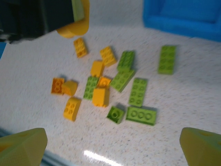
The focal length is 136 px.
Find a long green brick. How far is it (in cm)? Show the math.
Location: (167, 59)
Edge pixels: (165, 74), (169, 45)
Span in the image = √((169 - 165)² + (74 - 45)²) = 29 px
Real span ≈ 6.7 cm
Depth = focal length × real span / span in the image = 136 × 6.7 / 29 = 31.4 cm
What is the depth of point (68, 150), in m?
0.36
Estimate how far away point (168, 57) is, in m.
0.30
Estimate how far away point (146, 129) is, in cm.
29.8
